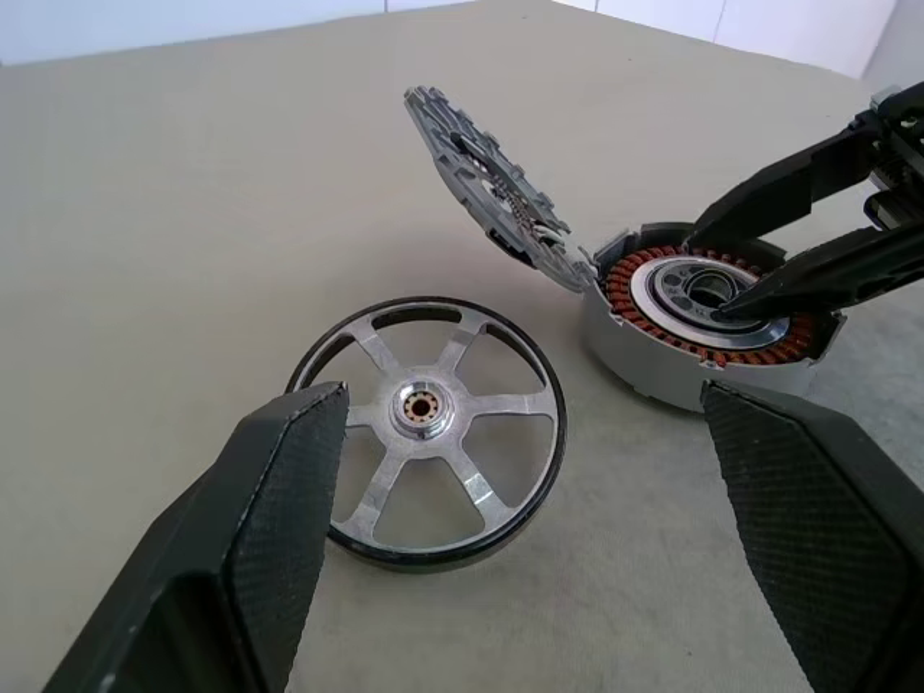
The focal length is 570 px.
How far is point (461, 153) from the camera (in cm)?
19.8
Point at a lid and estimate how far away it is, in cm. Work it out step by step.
Location: (524, 238)
Opposite edges: (406, 92), (583, 289)
Apparent size = √((583 − 406)² + (289 − 92)²) = 265 px
Physical size ≈ 8.5 cm
Distance from the camera = focal length × physical size / apparent size = 570 × 8.5 / 265 = 18.3 cm
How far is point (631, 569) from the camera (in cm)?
16.4
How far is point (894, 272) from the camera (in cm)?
18.1
